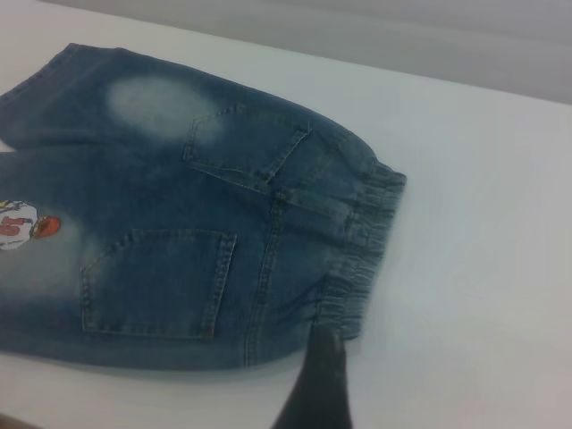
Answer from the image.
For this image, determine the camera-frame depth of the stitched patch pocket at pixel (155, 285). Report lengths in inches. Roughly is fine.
About 19 in
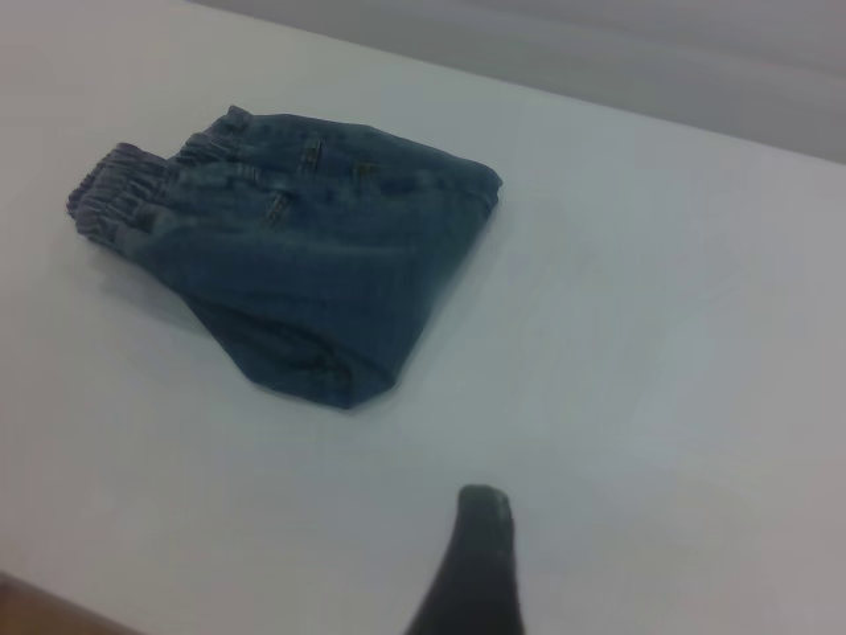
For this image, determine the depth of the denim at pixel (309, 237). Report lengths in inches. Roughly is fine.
About 22 in
